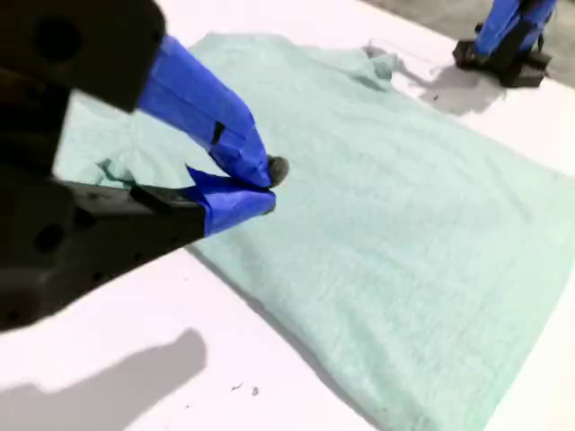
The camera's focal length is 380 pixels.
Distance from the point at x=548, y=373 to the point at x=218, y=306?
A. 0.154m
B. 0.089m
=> A.
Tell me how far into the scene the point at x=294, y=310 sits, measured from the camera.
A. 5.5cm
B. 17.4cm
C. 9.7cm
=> B.
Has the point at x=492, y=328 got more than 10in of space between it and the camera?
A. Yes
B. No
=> B.
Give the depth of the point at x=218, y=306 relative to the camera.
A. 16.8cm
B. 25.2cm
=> A.
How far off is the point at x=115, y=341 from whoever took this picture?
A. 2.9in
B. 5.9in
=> B.
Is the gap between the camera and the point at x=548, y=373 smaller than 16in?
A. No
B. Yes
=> B.
